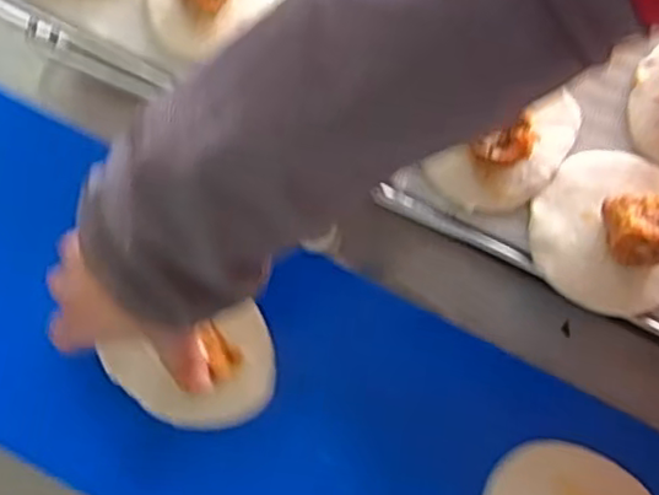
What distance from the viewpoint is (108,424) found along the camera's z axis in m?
0.503

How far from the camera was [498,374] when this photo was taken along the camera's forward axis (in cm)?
48.7

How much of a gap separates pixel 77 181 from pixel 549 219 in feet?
1.012

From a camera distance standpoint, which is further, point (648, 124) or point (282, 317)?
point (282, 317)

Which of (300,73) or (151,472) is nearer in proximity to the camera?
(300,73)

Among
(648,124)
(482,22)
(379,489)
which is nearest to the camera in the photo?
(482,22)

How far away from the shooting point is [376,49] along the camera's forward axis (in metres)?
0.274

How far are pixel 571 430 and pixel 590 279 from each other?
0.352 ft

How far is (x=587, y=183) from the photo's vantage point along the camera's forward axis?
1.437 feet

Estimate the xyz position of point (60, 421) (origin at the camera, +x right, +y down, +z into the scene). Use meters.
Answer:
(-0.166, 0.108, 0.505)

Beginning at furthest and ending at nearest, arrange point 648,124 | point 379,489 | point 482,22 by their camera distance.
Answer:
point 379,489, point 648,124, point 482,22

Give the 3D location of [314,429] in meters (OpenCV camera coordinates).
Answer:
(-0.008, 0.115, 0.499)

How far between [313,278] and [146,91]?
0.517 feet

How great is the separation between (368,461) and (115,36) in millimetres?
311

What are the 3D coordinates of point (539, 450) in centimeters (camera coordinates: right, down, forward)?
(13.0, 12.5, 46.9)

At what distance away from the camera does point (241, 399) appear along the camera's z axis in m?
0.499

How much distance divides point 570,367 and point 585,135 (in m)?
0.149

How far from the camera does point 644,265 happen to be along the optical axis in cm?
42.0

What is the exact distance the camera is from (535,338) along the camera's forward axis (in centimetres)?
48.9

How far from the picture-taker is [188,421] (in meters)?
0.502

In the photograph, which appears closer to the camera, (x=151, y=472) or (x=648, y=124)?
(x=648, y=124)

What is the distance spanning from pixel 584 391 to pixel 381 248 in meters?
0.159

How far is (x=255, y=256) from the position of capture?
343 mm
